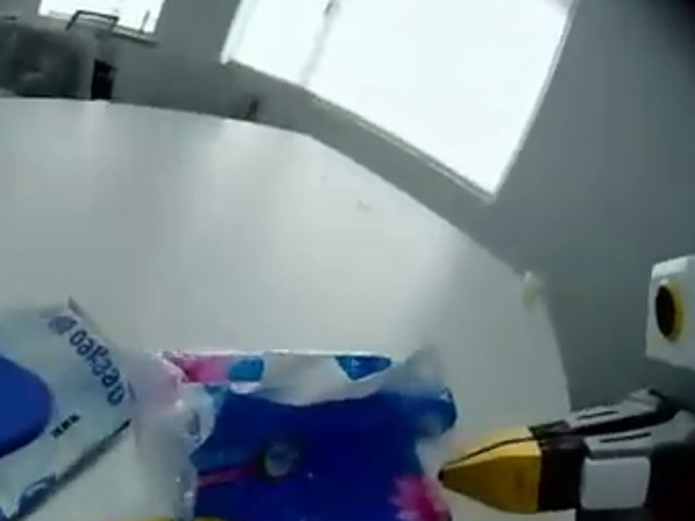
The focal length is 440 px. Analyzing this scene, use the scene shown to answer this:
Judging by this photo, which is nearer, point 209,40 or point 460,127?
point 460,127

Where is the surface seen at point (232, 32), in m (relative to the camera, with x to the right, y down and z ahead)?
(-0.654, -1.573, 2.638)

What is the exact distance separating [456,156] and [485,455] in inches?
85.56

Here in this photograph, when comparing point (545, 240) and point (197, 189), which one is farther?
point (545, 240)

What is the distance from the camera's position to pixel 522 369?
0.647m

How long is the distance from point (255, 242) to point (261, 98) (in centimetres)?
237.6

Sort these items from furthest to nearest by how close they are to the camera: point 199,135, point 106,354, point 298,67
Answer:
point 298,67 > point 199,135 > point 106,354

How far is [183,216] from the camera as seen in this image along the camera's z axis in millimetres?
475

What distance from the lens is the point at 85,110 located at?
0.696 metres

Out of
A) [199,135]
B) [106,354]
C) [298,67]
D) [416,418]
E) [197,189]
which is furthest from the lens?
[298,67]

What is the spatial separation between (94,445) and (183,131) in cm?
73.2

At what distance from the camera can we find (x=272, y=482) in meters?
0.121

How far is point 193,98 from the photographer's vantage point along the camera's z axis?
274.6cm

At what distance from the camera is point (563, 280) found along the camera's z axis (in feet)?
6.181

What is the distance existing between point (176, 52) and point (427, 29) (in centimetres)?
182.8

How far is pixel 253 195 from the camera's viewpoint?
2.086ft

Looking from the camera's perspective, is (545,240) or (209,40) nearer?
(545,240)

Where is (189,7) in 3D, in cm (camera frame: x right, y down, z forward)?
(-98.4, -190.2, 269.8)

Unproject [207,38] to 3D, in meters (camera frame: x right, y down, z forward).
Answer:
(-0.851, -1.591, 2.703)

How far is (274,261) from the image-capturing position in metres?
0.481

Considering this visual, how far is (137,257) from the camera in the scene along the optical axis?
36.5cm

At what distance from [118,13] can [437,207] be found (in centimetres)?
295.1

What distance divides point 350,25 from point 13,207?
8.084ft
